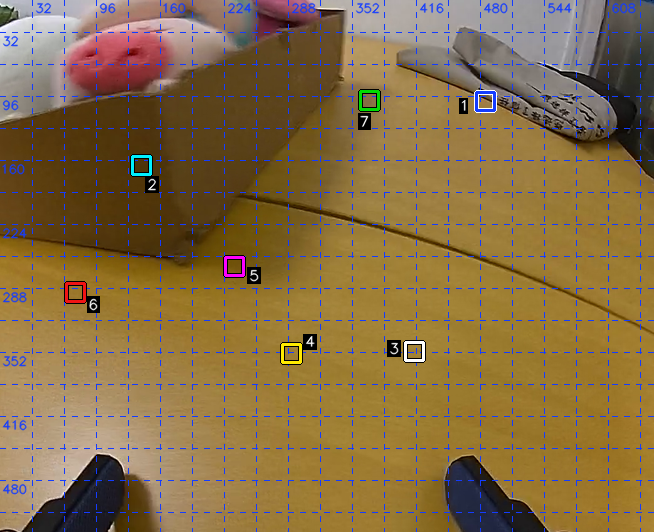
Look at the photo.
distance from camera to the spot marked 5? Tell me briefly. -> The depth of the spot marked 5 is 6.8 inches.
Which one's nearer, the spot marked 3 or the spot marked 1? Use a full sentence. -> The nearer to the camera, of the spot marked 3 and the spot marked 1, is the spot marked 3.
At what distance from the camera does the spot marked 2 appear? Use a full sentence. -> The range from the camera to the spot marked 2 is 5.7 inches.
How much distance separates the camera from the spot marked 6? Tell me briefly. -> The spot marked 6 sits 6.1 inches from the camera.
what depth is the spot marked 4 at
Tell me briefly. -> The spot marked 4 sits 5.5 inches from the camera.
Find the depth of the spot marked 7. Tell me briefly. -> The scene depth at the spot marked 7 is 14.8 inches.
